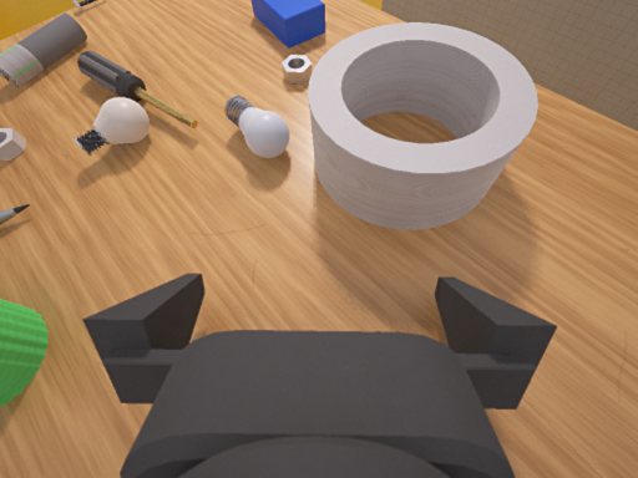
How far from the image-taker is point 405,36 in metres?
0.174

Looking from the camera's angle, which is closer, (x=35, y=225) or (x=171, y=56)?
(x=35, y=225)

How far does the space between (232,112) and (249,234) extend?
0.266ft

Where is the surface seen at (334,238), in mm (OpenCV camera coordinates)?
(9, 0, 173)

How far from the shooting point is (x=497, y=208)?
17.6cm

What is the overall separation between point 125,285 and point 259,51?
0.670 ft

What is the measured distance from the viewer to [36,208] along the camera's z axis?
0.636ft

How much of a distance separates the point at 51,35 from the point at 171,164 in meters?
0.169

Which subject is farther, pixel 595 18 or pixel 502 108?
pixel 595 18

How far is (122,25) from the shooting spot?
28.4cm

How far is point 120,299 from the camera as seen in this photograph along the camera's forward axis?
0.163 m

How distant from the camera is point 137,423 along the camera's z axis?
0.137m

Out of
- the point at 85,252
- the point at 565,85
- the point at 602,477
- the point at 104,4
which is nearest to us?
the point at 602,477

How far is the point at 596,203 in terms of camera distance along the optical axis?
17.4 cm

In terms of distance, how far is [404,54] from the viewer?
180mm

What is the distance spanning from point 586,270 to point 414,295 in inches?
3.41

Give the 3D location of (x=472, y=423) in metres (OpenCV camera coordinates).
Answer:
(0.032, 0.039, 0.066)
